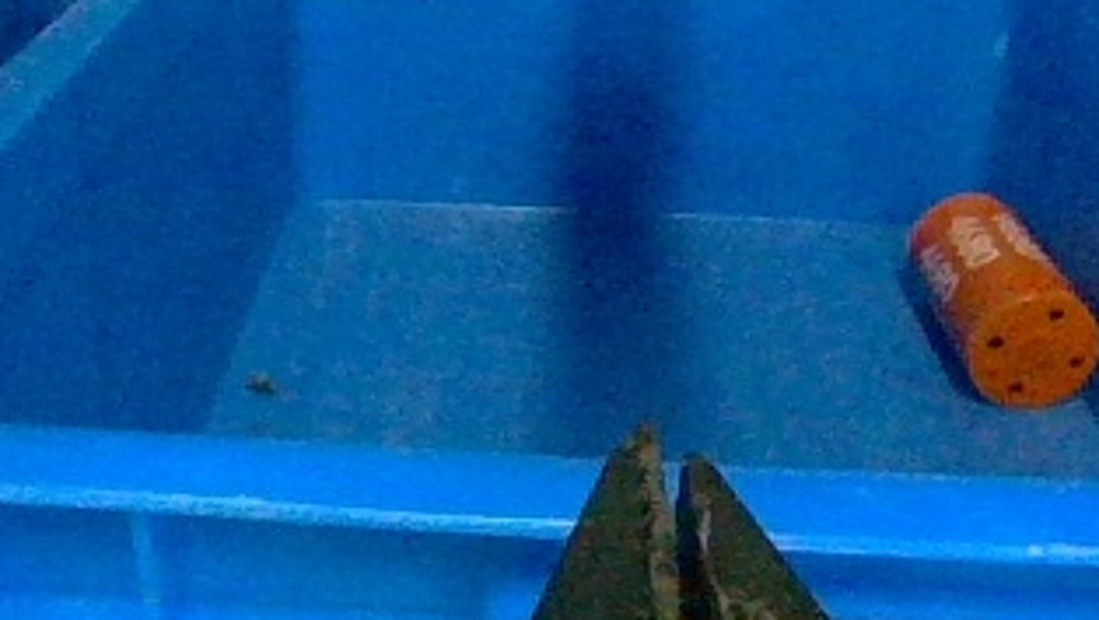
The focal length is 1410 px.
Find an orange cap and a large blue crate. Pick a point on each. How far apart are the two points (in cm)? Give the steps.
Orange cap: at (999, 299), depth ≈ 47.1 cm
Large blue crate: at (400, 495), depth ≈ 16.6 cm
Offset in the image plane ≈ 18.0 cm
Depth offset = 47.1 - 16.6 = 30.5 cm
Distance = √(offset in the image plane² + depth offset²) = √(18.0² + 30.5²) = 35.4 cm
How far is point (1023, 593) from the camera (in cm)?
17.2
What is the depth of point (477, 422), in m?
0.480
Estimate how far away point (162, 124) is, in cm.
38.4
